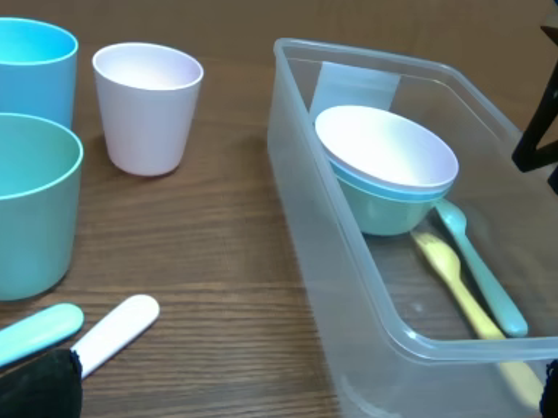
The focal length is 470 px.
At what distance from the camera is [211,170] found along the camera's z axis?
411 millimetres

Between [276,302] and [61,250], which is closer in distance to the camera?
[61,250]

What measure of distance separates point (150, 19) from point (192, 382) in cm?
45.3

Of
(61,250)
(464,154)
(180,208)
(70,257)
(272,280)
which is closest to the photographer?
(61,250)

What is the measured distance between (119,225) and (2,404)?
0.891 ft

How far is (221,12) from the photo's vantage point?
0.57 metres

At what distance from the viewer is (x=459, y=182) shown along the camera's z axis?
417 mm

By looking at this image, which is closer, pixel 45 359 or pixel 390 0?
pixel 45 359

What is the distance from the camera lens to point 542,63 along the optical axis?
0.70 metres

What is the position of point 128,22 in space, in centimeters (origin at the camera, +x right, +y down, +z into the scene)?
(-17.5, -21.8, 56.4)

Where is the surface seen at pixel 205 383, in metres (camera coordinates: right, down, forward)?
(-0.039, 0.094, 0.258)

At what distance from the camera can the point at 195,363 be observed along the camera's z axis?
26.7 cm

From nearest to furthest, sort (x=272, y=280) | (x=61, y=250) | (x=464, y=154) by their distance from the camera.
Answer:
(x=61, y=250) < (x=272, y=280) < (x=464, y=154)

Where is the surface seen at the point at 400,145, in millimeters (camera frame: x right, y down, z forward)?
(99, -51, 377)

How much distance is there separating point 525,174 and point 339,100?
7.18 inches

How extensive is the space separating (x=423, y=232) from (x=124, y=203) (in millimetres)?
243

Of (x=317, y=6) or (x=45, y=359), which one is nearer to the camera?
(x=45, y=359)

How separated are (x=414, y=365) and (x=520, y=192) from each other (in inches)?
8.65

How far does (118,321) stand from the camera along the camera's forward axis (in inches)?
10.62

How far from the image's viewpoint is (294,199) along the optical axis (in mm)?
345

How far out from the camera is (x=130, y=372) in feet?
0.84

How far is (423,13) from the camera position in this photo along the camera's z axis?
2.022 feet

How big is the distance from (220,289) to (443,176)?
18.5 cm
